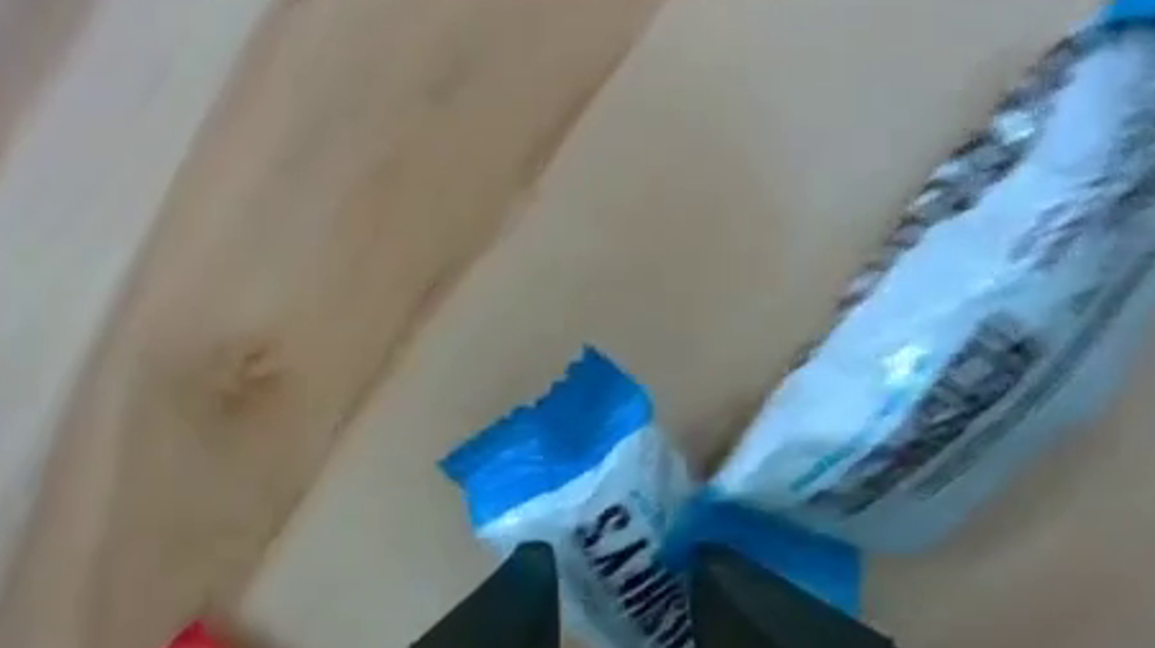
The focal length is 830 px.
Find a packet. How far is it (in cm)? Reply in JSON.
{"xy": [971, 357], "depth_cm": 9.6}
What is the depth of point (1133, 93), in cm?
8.7
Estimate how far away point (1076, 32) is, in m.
0.102
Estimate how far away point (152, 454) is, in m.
0.134
